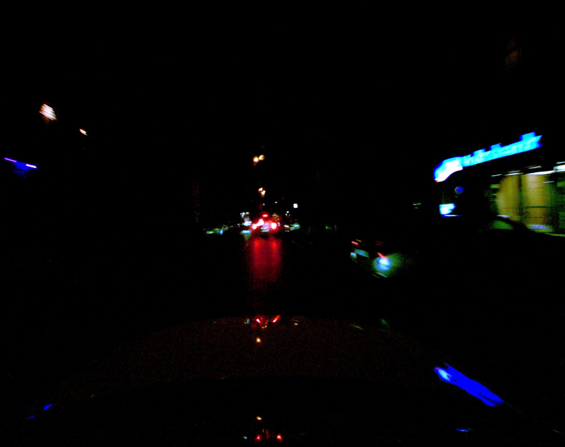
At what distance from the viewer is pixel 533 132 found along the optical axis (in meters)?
10.5

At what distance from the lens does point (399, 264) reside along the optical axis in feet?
17.6

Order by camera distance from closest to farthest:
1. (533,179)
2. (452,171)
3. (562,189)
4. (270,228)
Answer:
(562,189), (533,179), (452,171), (270,228)

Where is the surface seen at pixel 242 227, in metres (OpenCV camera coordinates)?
(-6.13, 0.56, 39.49)

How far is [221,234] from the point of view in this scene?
951 inches

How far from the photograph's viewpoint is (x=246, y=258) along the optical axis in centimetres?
1059

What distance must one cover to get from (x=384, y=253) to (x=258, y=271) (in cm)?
389

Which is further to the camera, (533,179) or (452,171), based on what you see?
(452,171)

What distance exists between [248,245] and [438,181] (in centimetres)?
1248

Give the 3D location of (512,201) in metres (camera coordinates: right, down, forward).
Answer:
(9.53, -0.92, 11.82)

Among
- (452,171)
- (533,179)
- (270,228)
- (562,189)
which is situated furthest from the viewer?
(270,228)

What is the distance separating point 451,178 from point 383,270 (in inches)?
542

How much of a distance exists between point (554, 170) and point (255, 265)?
1074 cm

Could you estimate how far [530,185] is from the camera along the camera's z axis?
11.7 m

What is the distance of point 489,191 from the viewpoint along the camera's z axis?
1388 centimetres

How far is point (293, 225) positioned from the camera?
2680 cm

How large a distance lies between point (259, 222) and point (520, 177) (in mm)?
17092

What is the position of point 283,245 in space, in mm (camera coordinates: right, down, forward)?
(-19, 1293, 15499)

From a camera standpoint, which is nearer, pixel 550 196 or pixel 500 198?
pixel 550 196

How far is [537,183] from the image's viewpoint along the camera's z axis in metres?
11.8

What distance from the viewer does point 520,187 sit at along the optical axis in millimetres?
11134

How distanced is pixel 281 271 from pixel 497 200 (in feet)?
33.8

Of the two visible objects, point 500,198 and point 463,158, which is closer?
point 500,198
